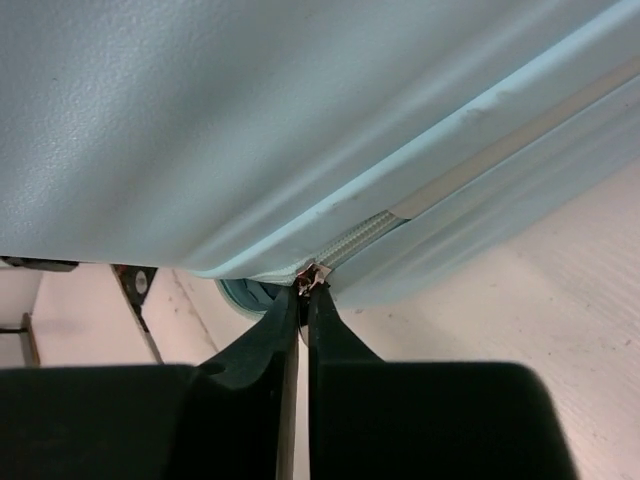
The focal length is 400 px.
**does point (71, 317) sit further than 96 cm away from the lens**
nope

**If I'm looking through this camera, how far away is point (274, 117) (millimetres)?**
~85 mm

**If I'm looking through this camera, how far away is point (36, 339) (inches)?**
~34.8 in

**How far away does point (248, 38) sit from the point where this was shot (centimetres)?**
~6.8 cm

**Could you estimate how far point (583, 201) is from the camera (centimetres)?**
~19.5 cm

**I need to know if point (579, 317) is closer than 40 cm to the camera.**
yep

